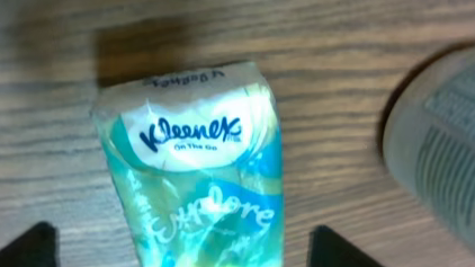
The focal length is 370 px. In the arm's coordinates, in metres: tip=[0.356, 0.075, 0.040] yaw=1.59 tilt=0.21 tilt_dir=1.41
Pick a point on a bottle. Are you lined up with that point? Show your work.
Bottle: pixel (469, 132)
Going straight down, the gripper lands at: (179, 194)
Gap right in the picture: about 0.086 m
Gap up in the picture: about 0.019 m
Picture right, in the arm's axes = (cos(yaw), sin(yaw)) = (cos(1.59), sin(1.59)) = (-0.019, 1.000)
Picture up, in the arm's axes = (-sin(yaw), cos(yaw)) = (-1.000, -0.019)
Move = gap right * picture right + gap up * picture up = 0.086 * (-0.019, 1.000) + 0.019 * (-1.000, -0.019) = (-0.021, 0.086) m
Goal = tip + move = (0.356, 0.075) + (-0.021, 0.086) = (0.335, 0.161) m
Length of the move = sqrt((-0.021)^2 + 0.086^2) = 0.089 m
Lined up (within 0.02 m)? 0.089 >= 0.02, so no
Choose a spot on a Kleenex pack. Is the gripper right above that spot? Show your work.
Kleenex pack: pixel (189, 131)
Going straight down, the gripper lands at: (179, 194)
Gap right in the picture: about 0.003 m
Gap up in the picture: about 0.022 m
Picture right, in the arm's axes = (cos(yaw), sin(yaw)) = (cos(1.59), sin(1.59)) = (-0.019, 1.000)
Picture up, in the arm's axes = (-sin(yaw), cos(yaw)) = (-1.000, -0.019)
Move = gap right * picture right + gap up * picture up = 0.003 * (-0.019, 1.000) + 0.022 * (-1.000, -0.019) = (-0.022, 0.003) m
Goal = tip + move = (0.356, 0.075) + (-0.022, 0.003) = (0.334, 0.078) m
Length of the move = sqrt((-0.022)^2 + 0.003^2) = 0.022 m
Lined up (within 0.02 m)? 0.022 >= 0.02, so no
